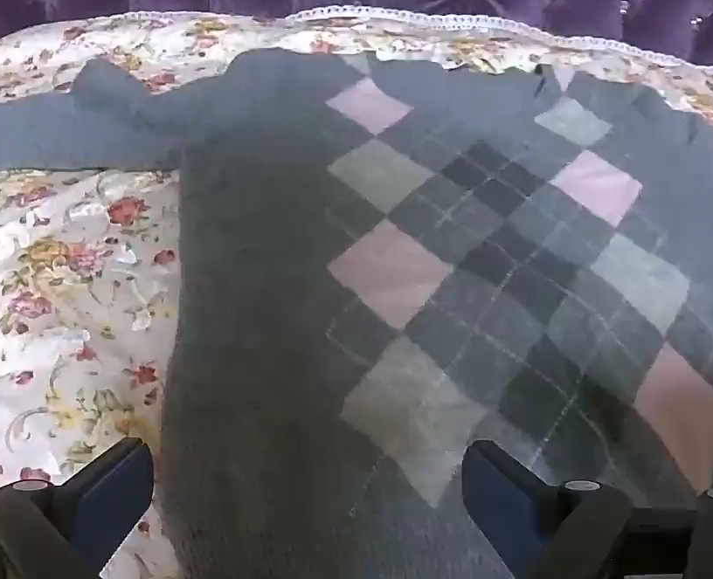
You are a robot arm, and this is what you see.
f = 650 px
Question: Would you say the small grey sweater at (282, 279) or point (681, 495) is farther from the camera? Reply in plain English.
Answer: The small grey sweater at (282, 279), by depth.

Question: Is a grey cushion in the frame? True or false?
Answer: false

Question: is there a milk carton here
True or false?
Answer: false

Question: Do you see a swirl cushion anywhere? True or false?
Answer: false

